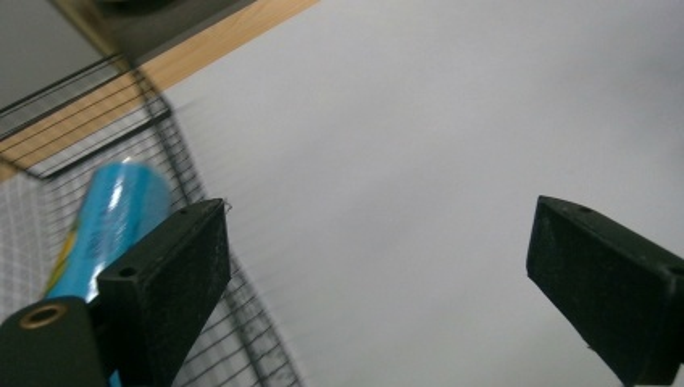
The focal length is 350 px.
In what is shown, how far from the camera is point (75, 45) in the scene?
1093 mm

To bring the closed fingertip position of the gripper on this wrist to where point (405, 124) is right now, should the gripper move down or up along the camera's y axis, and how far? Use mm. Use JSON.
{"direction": "up", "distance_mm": 68}

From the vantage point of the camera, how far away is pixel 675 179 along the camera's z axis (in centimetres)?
24.6

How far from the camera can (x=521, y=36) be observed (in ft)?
1.09

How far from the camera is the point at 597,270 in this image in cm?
7.4

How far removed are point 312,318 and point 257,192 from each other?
11.6cm

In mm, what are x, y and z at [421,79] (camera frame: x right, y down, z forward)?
(74, -107, 327)

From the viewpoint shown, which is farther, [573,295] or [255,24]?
[255,24]

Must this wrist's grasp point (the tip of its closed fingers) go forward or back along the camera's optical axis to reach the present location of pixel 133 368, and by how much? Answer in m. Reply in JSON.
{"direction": "back", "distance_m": 0.051}

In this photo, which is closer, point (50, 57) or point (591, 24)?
point (591, 24)

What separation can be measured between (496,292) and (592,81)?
0.20 m

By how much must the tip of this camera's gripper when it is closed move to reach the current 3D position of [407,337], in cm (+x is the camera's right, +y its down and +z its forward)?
(3.3, 8.7, 11.6)

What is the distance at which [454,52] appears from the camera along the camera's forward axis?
0.34m

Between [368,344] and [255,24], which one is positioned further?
[255,24]

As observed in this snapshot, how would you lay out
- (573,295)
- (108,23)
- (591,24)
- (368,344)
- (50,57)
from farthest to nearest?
(108,23), (50,57), (591,24), (368,344), (573,295)

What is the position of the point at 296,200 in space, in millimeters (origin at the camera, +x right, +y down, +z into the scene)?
(-38, 6, 291)

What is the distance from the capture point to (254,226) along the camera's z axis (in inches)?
11.27

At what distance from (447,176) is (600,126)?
0.418ft

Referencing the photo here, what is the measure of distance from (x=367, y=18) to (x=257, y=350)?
34.0cm

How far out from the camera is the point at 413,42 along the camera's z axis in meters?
0.35

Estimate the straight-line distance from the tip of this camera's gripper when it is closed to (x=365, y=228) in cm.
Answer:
15.7

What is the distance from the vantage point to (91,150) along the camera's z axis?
34.5 cm

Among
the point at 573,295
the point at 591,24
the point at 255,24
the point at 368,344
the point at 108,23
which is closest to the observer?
the point at 573,295

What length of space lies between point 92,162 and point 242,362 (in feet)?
0.82

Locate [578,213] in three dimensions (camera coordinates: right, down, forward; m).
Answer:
(0.056, 0.005, 0.083)

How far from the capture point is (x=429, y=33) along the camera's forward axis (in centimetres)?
35.3

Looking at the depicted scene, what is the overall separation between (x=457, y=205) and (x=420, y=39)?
0.19 metres
